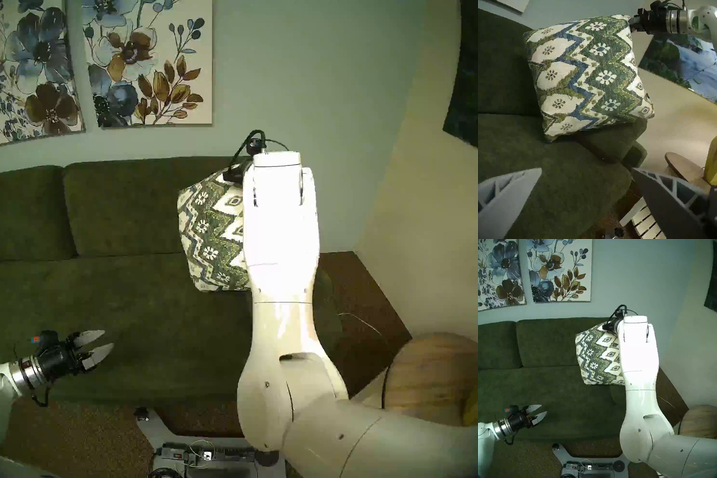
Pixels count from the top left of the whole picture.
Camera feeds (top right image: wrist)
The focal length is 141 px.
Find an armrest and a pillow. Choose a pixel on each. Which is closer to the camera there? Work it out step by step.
Armrest: pixel (610, 146), depth ≈ 55.9 cm
Pillow: pixel (588, 73), depth ≈ 43.4 cm
Depths: 43.4 < 55.9
Closer to the camera: pillow
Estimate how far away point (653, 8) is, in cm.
37.8
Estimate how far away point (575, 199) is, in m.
0.390
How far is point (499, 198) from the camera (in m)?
0.065
